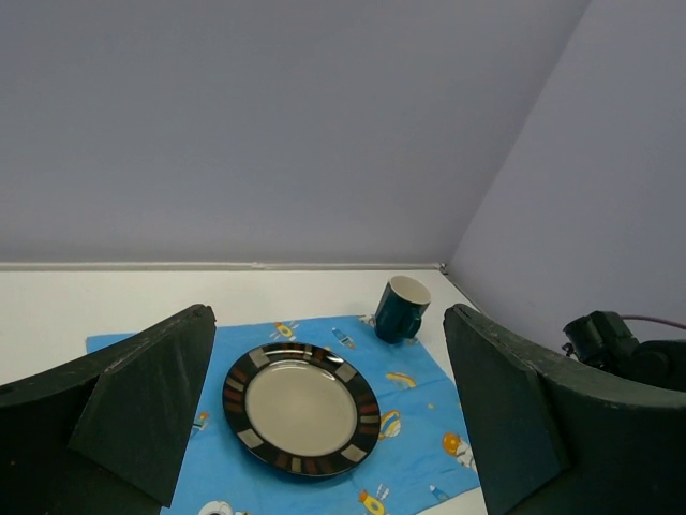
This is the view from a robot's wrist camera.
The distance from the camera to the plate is 22.8 inches.
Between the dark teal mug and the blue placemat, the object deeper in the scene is the dark teal mug.
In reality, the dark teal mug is 3.0 inches wide.
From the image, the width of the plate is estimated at 8.6 inches.
